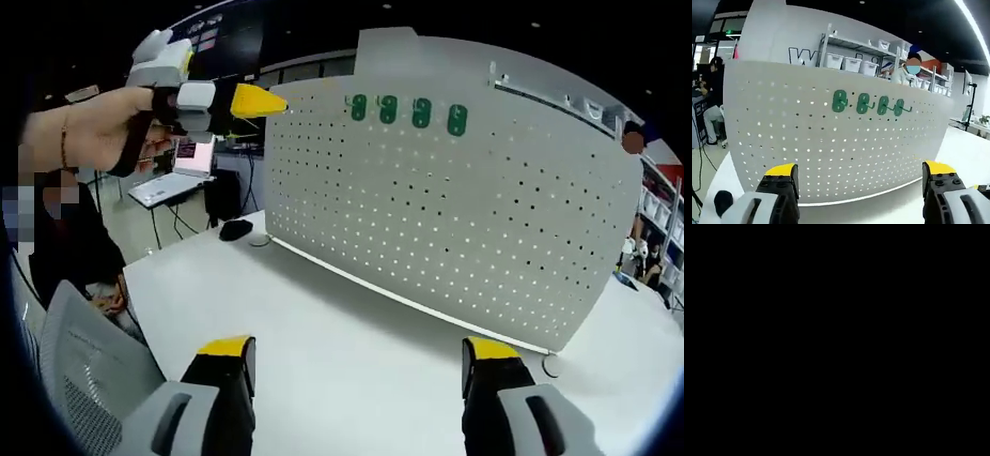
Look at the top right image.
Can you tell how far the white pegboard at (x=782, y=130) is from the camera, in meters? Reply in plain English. From the viewpoint of this photo, the white pegboard at (x=782, y=130) is 0.243 m away.
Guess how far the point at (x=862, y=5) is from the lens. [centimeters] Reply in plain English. Along the camera's viewing axis, the point at (x=862, y=5) is 196.7 cm out.
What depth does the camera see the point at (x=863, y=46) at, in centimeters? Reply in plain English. The camera sees the point at (x=863, y=46) at a depth of 224.8 cm.
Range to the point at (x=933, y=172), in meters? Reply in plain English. The point at (x=933, y=172) lies at roughly 0.077 m from the camera.
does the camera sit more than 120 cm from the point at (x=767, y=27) yep
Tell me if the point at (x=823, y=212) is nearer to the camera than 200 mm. nope
